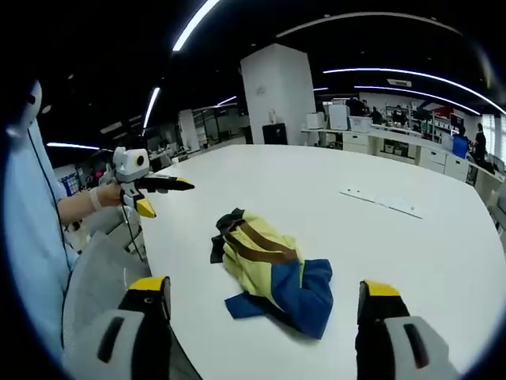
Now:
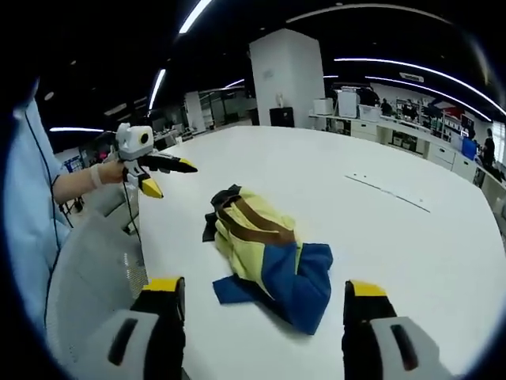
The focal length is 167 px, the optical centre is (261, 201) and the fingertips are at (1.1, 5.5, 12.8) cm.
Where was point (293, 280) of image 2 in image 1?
[299, 293]
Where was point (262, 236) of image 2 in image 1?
[268, 256]
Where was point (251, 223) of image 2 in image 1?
[256, 245]
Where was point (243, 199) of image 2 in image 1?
[247, 223]
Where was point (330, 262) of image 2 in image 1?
[330, 275]
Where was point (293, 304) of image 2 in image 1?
[301, 314]
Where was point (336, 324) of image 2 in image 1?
[340, 329]
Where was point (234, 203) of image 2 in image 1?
[239, 226]
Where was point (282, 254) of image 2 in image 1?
[287, 271]
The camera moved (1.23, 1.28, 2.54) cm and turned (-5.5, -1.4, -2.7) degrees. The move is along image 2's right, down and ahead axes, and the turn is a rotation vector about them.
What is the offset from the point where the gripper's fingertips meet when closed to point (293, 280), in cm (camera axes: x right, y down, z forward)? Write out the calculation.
In image 1: (299, 293)
Lens distortion: too large to triangulate
Estimated depth ≈ 17.3 cm
Right of the camera ≈ 3.6 cm
Down from the camera ≈ 8.9 cm
From the fingertips = (right, down, depth) − fingertips = (3.6, 8.9, 17.3) − (1.1, 5.5, 12.8) = (2.5, 3.4, 4.5) cm
If I closed now, would that point be between the fingertips? no
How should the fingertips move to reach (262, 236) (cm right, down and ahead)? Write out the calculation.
In image 1: (268, 256)
Lens distortion: small
With the camera's turn undone = (268, 256) rotated by (5.5, 1.4, 2.7) degrees = (270, 239)
Parallax in x = 270 − 262 = 8 px, too small to triangulate
Estimated depth ≈ 22.4 cm
Right of the camera = (x − centre x) × depth ÷ focal length = (262 − 261) × 22.4 ÷ 167 = 0.1 cm
Down from the camera = (y − centre y) × depth ÷ focal length = (236 − 201) × 22.4 ÷ 167 = 4.7 cm
From the fingertips = (right, down, depth) − fingertips = (0.1, 4.7, 22.4) − (1.1, 5.5, 12.8) = (-1.0, -0.8, 9.6) cm
If I closed now, would that point be between the fingertips? no
